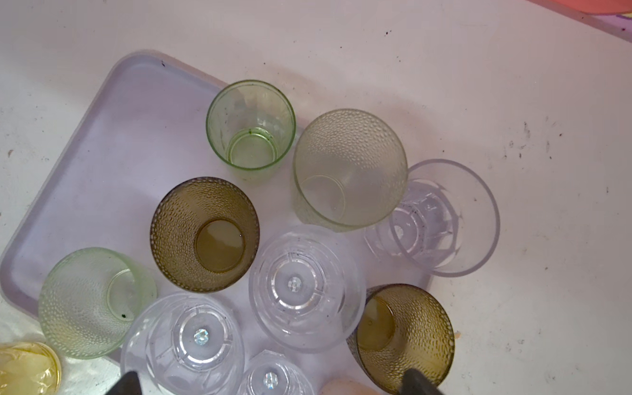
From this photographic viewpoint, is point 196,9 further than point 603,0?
No

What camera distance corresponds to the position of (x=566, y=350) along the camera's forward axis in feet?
1.161

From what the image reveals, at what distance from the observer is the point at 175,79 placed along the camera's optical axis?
0.336 meters

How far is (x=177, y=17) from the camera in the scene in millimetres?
353

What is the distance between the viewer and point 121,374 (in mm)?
195

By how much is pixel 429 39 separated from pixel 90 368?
0.490 m

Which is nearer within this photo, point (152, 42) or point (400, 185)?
point (400, 185)

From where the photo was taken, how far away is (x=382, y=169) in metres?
0.239

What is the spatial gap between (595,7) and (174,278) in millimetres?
583

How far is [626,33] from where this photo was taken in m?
0.468

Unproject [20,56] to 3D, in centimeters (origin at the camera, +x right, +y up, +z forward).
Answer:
(-32.6, 14.6, 31.1)

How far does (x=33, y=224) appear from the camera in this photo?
0.279 m

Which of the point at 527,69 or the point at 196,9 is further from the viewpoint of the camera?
the point at 527,69

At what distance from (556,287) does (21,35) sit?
63.0cm

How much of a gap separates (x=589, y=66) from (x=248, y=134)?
0.416 meters

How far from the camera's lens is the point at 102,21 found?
33.6 centimetres

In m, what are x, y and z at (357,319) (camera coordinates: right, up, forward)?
(0.027, -0.081, 0.230)

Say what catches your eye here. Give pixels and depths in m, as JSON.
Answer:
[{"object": "lavender tray", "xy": [105, 158], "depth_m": 0.305}]
